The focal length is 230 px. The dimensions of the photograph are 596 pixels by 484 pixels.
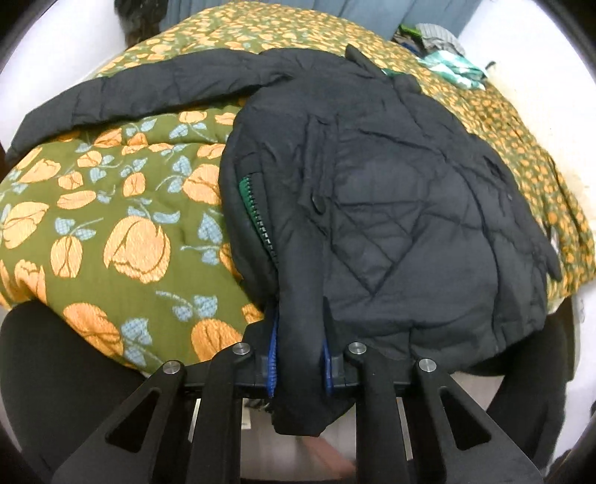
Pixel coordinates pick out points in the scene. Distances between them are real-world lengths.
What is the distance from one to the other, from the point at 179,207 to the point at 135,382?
0.418 ft

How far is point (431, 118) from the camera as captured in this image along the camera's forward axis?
349 mm

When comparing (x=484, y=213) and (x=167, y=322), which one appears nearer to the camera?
(x=167, y=322)

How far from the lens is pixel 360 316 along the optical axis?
11.7 centimetres

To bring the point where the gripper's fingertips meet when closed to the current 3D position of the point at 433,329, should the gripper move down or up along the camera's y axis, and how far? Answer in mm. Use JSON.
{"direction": "down", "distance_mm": 22}

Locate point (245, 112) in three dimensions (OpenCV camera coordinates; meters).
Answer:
(-0.047, -0.124, 0.182)

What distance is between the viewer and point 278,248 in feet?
0.356

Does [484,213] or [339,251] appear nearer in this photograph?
[339,251]

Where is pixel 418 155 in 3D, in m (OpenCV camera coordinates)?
(0.134, -0.099, 0.210)

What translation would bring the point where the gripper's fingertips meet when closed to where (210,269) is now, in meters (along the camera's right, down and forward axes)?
(-0.054, -0.021, 0.006)

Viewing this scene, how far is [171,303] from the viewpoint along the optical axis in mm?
112

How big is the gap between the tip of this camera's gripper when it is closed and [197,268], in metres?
0.065

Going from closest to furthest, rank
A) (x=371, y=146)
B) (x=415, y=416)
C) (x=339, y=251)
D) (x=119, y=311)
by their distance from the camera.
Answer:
(x=415, y=416), (x=119, y=311), (x=339, y=251), (x=371, y=146)

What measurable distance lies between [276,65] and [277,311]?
1.135 feet

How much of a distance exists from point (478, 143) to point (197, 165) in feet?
1.964

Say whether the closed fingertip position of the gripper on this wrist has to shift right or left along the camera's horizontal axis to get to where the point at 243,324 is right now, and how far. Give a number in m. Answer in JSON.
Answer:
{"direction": "left", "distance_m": 0.031}

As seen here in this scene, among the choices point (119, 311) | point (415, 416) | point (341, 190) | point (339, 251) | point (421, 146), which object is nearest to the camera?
point (415, 416)

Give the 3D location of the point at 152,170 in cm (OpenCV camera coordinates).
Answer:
(-13.2, -7.0, 17.3)

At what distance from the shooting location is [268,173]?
135 millimetres

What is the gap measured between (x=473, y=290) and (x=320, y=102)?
25.2cm

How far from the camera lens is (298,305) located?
9.1cm

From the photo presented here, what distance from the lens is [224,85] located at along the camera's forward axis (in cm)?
22.5

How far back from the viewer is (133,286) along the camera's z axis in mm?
103

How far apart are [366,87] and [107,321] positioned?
1.470 feet

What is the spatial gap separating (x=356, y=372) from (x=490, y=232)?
9.44 inches

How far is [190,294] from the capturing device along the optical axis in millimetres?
121

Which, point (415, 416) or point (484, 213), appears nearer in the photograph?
point (415, 416)
